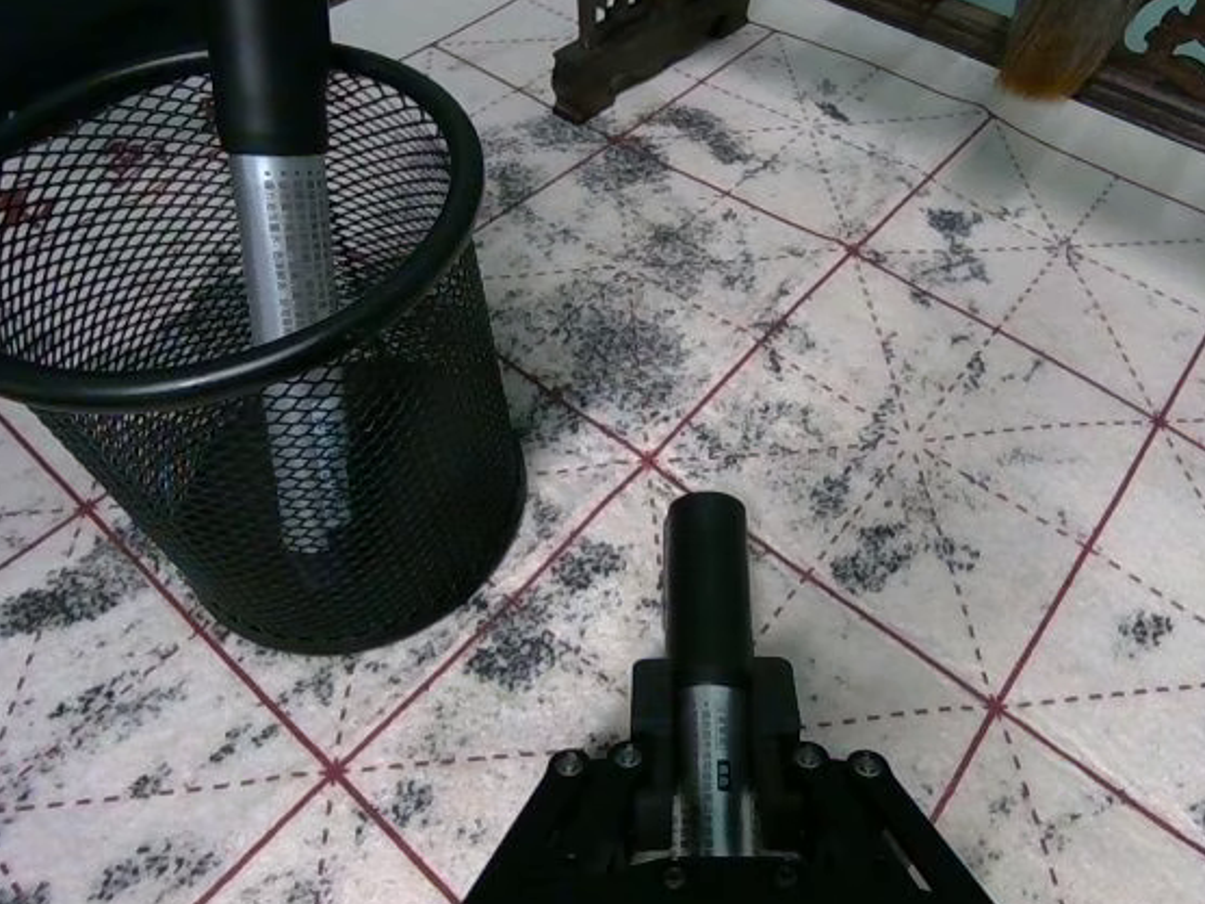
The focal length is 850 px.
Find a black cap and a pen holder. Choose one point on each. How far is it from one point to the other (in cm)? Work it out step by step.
Black cap: pixel (276, 92), depth ~ 14.4 cm
Pen holder: pixel (371, 458), depth ~ 14.8 cm
Difference across the image ~ 6.4 cm
Depth difference = 14.8 - 14.4 = 0.4 cm
Straight-line distance = sqrt(difference across the image**2 + depth difference**2) = sqrt(6.4**2 + 0.4**2) = 6.4 cm
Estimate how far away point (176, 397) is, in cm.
11.3
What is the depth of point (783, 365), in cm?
24.1
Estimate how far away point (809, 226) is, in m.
0.28
